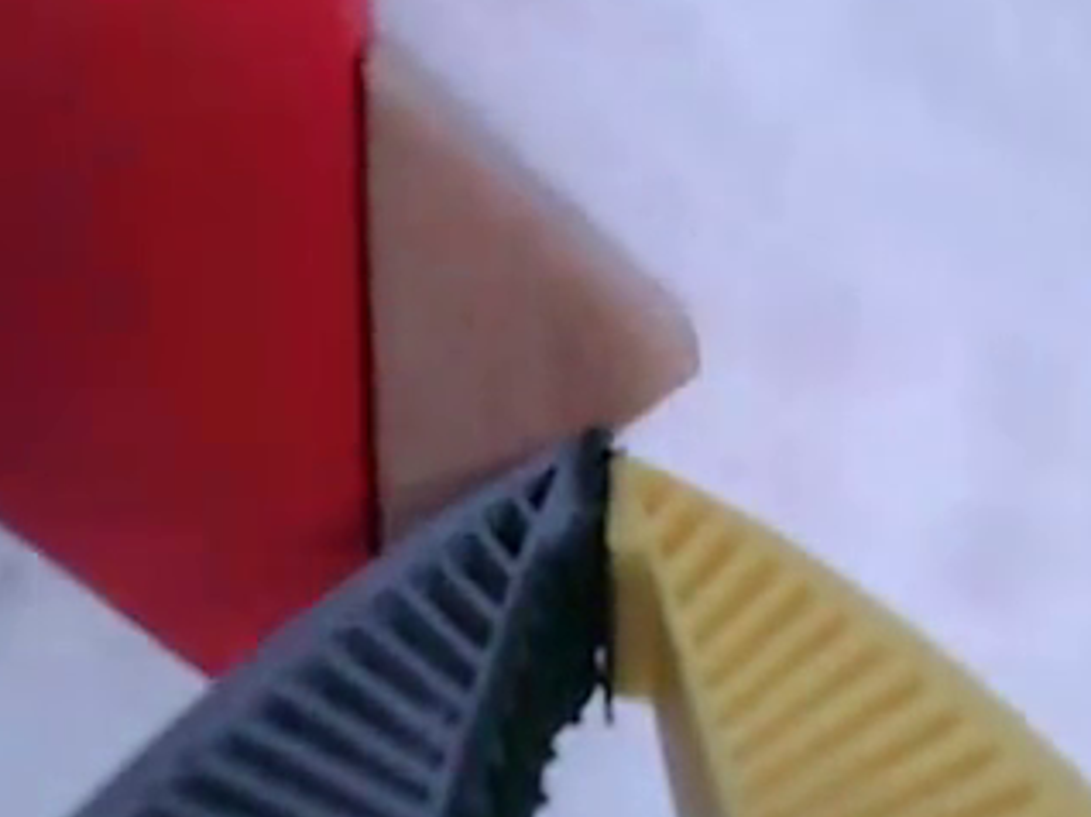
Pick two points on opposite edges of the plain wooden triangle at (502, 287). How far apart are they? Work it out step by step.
Actual size ~ 2.0 cm
Opposite edges: (372, 292), (657, 282)
Size in the image = sqrt((657 - 372)**2 + (292 - 282)**2) = 285 px
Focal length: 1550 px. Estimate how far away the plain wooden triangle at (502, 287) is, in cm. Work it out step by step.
Distance from the camera = focal length * actual size / size in the image = 1550 * 2.0 / 285 = 10.9 cm
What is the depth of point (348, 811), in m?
0.09
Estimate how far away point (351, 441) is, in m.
0.12
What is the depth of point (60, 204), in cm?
10.6
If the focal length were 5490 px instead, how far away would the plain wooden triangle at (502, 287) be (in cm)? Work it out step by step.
Distance from the camera = focal length * actual size / size in the image = 5490 * 2.0 / 285 = 38.5 cm
